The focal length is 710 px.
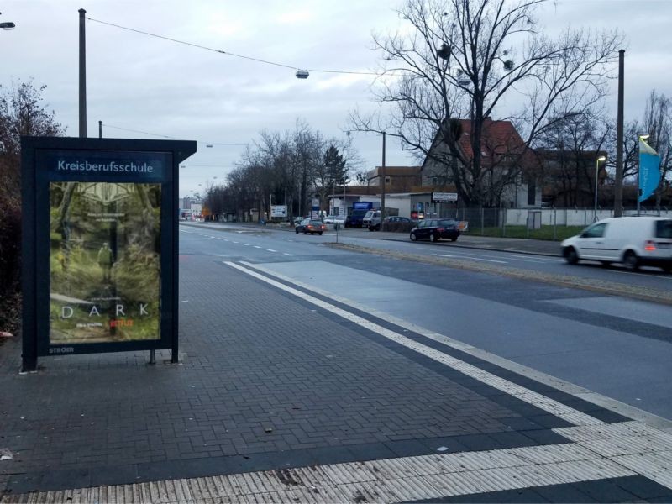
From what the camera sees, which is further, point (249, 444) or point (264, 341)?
point (264, 341)

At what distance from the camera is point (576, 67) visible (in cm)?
4556

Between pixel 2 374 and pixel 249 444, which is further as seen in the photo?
pixel 2 374

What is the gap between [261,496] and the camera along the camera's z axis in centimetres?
462

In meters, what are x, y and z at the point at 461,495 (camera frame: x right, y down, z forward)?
(0.82, 1.60, 4.68)

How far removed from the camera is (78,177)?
743 cm

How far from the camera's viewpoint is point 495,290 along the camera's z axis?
16219 mm

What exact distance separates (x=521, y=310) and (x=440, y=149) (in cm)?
4762

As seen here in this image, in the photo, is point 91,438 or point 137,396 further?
point 137,396

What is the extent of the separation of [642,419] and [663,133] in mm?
72565

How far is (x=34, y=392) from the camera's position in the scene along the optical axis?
6.88 meters

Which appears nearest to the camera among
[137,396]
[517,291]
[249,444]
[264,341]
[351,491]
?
[351,491]

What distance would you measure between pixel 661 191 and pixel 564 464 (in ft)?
230

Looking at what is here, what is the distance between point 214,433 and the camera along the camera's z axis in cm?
578

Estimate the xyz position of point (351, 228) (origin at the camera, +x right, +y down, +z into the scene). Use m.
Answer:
(1.66, -2.56, 76.25)

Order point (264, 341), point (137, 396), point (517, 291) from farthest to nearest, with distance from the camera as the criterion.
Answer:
1. point (517, 291)
2. point (264, 341)
3. point (137, 396)

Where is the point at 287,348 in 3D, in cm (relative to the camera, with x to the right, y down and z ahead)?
(-63, 125, 927)

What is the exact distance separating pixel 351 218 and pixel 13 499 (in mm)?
71648

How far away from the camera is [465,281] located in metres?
18.0

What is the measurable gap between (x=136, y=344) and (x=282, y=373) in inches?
63.8

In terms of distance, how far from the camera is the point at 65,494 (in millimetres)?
4578

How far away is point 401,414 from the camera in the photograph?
641cm

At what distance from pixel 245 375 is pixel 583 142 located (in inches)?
2791
